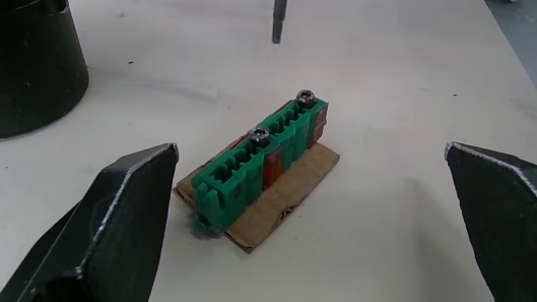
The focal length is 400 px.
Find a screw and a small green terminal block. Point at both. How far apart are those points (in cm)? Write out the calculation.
Screw: pixel (306, 97), depth ~ 11.9 cm
Small green terminal block: pixel (252, 164), depth ~ 10.0 cm
Offset in the image plane ~ 2.3 cm
Depth offset = 11.9 - 10.0 = 1.9 cm
Distance = sqrt(offset in the image plane**2 + depth offset**2) = sqrt(2.3**2 + 1.9**2) = 3.0 cm
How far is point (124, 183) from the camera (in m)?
0.07
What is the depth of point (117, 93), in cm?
13.8
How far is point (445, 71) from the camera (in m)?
0.16
